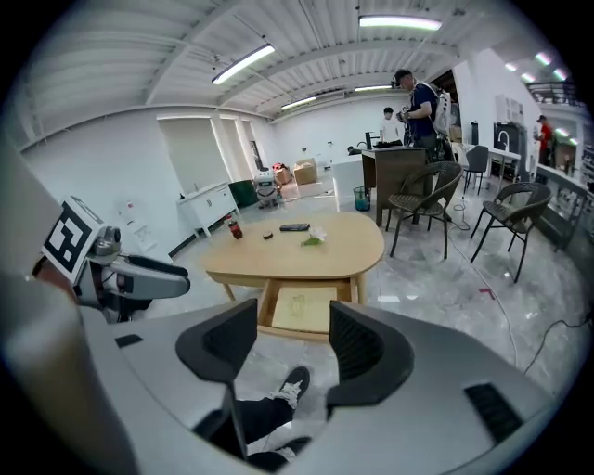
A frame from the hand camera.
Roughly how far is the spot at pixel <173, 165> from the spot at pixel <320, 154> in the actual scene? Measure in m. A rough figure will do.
approximately 4.51 meters
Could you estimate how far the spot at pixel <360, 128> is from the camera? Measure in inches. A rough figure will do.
approximately 149 inches
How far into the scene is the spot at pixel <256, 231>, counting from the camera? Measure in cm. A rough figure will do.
approximately 91 centimeters
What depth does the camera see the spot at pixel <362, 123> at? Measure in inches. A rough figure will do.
approximately 144 inches
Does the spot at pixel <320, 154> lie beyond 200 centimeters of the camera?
yes
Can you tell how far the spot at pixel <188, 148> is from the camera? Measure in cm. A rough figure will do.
approximately 236 centimeters
